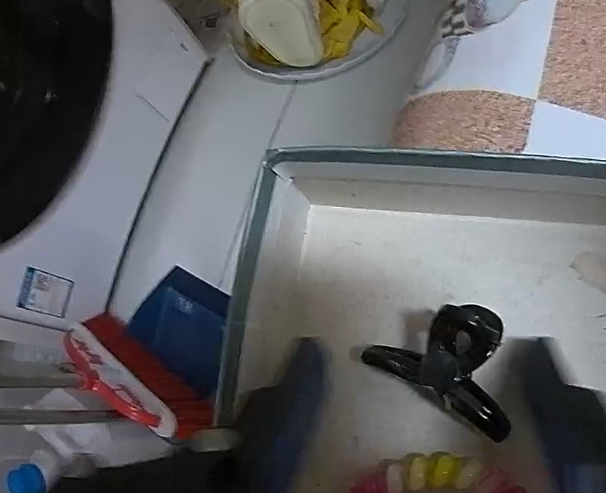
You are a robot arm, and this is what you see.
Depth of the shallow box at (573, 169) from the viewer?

10.0 cm

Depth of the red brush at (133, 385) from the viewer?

62.9 cm

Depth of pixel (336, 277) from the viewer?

14.5 cm

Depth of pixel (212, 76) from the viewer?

95.1 cm

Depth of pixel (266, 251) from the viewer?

13.0 cm

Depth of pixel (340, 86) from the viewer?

85.3 cm

